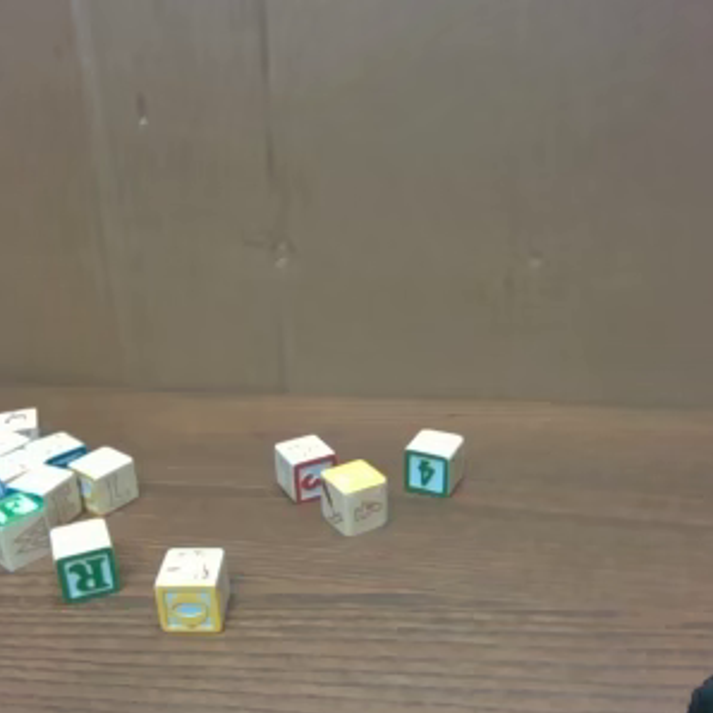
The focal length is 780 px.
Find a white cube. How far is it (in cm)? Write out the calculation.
Pixel: (106, 467)
Opposite edges: (98, 448), (116, 508)
Size in pixels = √((116 − 98)² + (508 − 448)²) = 63 px
Real size ≈ 4.0 cm
Depth = focal length × real size / size in pixels = 780 × 4.0 / 63 = 49.5 cm
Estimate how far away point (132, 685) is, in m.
0.353
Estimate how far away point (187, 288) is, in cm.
63.2
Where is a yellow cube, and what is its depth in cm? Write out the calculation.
Pixel: (355, 489)
Opposite edges: (352, 463), (358, 534)
Size in pixels = √((358 − 352)² + (534 − 463)²) = 71 px
Real size ≈ 4.2 cm
Depth = focal length × real size / size in pixels = 780 × 4.2 / 71 = 46.1 cm
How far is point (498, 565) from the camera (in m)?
0.422
